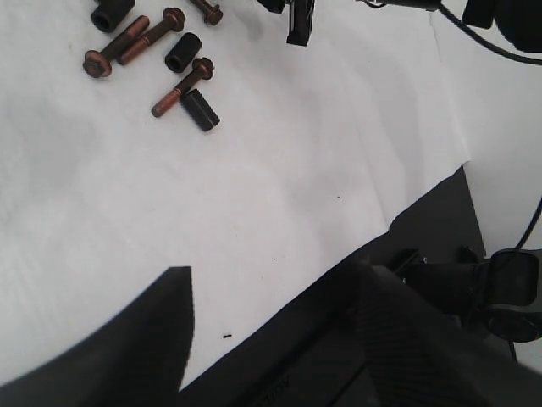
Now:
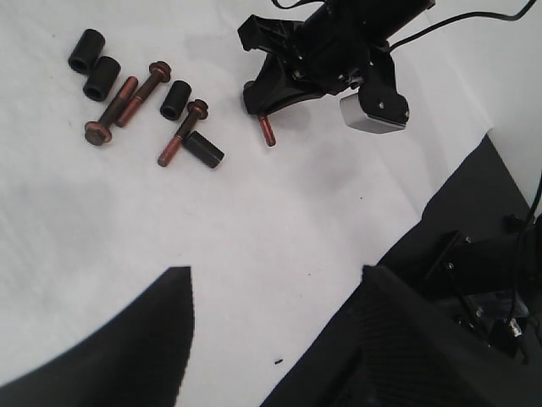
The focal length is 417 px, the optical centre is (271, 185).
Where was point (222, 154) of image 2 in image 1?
[217, 120]
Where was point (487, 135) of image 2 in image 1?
[462, 166]
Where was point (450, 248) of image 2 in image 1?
[407, 264]
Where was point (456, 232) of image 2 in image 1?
[415, 251]
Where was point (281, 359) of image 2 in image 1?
[230, 335]
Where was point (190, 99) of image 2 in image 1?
[197, 55]
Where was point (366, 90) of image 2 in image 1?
moved
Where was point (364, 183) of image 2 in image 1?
[344, 184]
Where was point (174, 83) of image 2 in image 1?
[185, 34]
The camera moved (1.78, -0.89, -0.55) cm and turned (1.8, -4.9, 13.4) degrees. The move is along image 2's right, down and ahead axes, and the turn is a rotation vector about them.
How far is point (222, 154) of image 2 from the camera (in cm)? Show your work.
Match in image 1: (217, 120)
Lens distortion: small
With the camera's turn undone = (217, 120) rotated by (-1.8, 4.9, -13.4) degrees = (241, 144)
Parallax in x = 241 − 222 = 19 px
Pixels from centre = 241 − 271 = -30 px
Depth = (focal length × move right − pixels from centre × move ahead) / parallax = (417 × 1.78 − (-30) × (-0.55)) / 19 = (742.26 − 16.5) / 19 = 725.76 / 19 = 38.2 cm
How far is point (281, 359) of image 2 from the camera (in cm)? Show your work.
Match in image 1: (230, 335)
Lens distortion: small
With the camera's turn undone = (230, 335) rotated by (-1.8, 4.9, -13.4) degrees = (303, 351)
Parallax in x = 303 − 281 = 22 px
Pixels from centre = 303 − 271 = 32 px
Depth = (focal length × move right − pixels from centre × move ahead) / parallax = (417 × 1.78 − 32 × (-0.55)) / 22 = (742.26 − (-17.6)) / 22 = 759.86 / 22 = 34.5 cm
